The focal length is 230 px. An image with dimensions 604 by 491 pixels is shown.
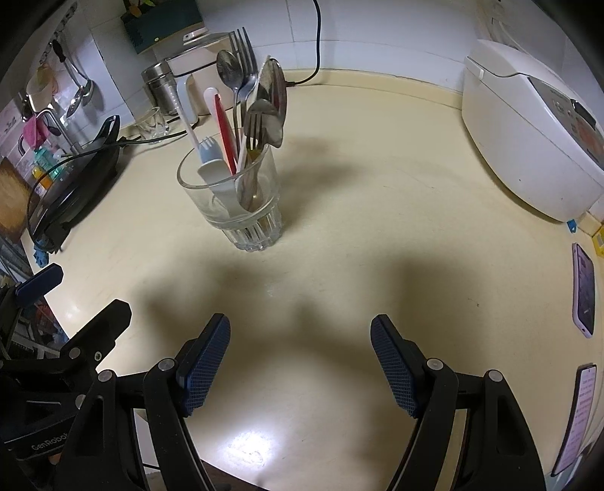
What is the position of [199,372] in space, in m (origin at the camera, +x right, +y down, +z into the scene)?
(-0.038, 0.045, 0.074)

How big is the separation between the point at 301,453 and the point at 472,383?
0.155 m

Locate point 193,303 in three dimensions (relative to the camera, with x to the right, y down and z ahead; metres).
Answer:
(-0.111, 0.051, 0.220)

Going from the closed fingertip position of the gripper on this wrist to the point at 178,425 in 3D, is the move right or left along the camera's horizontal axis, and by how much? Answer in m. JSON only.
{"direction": "left", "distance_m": 0.035}

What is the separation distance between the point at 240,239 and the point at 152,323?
5.53 inches

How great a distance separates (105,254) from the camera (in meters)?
0.278

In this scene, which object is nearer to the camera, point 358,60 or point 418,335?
point 418,335

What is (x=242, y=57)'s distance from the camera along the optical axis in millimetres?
131

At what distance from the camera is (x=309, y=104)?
1.312 feet

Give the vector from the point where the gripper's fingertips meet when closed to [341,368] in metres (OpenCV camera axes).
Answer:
(0.034, 0.059, 0.045)

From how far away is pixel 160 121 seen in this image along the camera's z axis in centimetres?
40.2

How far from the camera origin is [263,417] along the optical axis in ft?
0.523

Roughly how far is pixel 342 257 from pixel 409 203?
110 mm

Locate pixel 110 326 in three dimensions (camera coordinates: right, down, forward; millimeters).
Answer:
(-94, 36, 82)

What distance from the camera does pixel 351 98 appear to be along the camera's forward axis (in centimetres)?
40.2

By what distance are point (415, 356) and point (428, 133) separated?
1.286 ft

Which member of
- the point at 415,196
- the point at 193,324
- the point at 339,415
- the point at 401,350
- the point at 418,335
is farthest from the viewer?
the point at 415,196

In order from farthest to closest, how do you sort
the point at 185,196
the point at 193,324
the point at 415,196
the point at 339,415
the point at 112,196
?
the point at 112,196 > the point at 185,196 > the point at 415,196 > the point at 193,324 > the point at 339,415

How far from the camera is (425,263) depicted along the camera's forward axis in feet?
0.687

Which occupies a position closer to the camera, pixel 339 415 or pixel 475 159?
pixel 339 415

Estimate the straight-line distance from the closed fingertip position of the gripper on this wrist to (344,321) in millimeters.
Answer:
79

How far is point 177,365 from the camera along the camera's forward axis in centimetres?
7.2

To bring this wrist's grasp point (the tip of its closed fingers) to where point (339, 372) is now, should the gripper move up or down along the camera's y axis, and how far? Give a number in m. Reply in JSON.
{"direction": "down", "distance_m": 0.062}

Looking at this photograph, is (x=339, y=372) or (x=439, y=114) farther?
(x=439, y=114)

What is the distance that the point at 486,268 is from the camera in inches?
7.69

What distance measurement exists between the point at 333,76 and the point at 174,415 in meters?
0.604

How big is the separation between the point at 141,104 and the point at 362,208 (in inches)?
26.61
